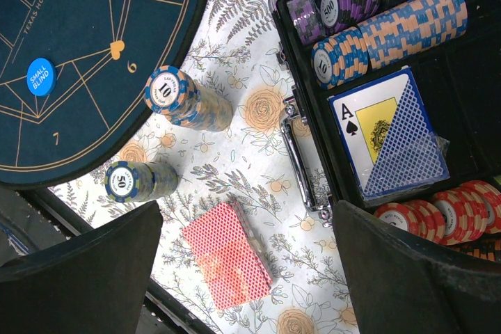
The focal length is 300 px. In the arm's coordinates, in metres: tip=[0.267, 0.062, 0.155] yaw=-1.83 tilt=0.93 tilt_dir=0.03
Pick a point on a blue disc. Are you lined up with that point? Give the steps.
Blue disc: at (41, 80)
Going straight down, the gripper lands at: (300, 189)
Gap right in the image ~ -0.344 m
Gap up in the image ~ 0.139 m
Image right, in the arm's axes = (cos(yaw), sin(yaw)) = (cos(-1.83), sin(-1.83)) = (-0.256, -0.967)
Image up, in the arm's axes = (-sin(yaw), cos(yaw)) = (0.967, -0.256)
Move = gap right * image right + gap up * image up = -0.344 * (-0.256, -0.967) + 0.139 * (0.967, -0.256) = (0.222, 0.297) m
Goal = tip + move = (0.267, 0.062) + (0.222, 0.297) = (0.489, 0.359) m
Distance to move = sqrt(0.222**2 + 0.297**2) = 0.371 m
Lined up (within 0.02 m)? 0.371 >= 0.02, so no
